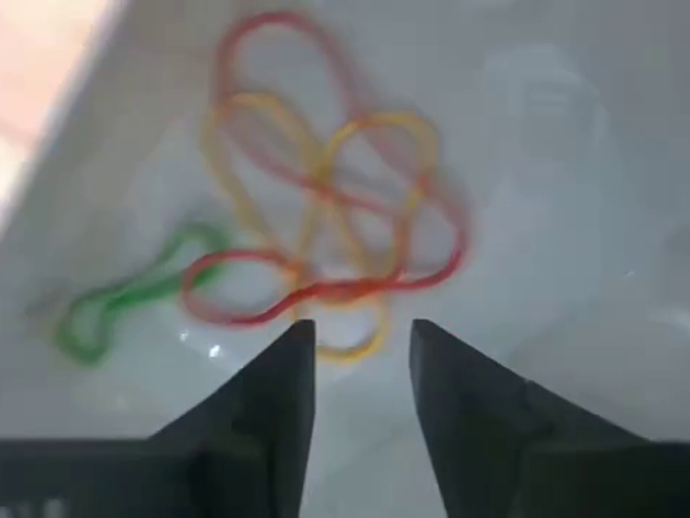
### What's the camera depth reading for the spot at pixel column 151, row 337 (m)? No need to be exact. Leave out the unit.
0.17

### Quick check: how far is the spot at pixel column 482, row 430 from the bin near column 581, row 173 (m)? No need to be exact. Leave out the unit.
0.08

### Can you estimate how far the spot at pixel column 454, row 451 is from the spot at pixel column 407, row 400 (m)? No need to be exact. Leave out the unit.
0.09

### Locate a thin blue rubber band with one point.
Not in this picture.

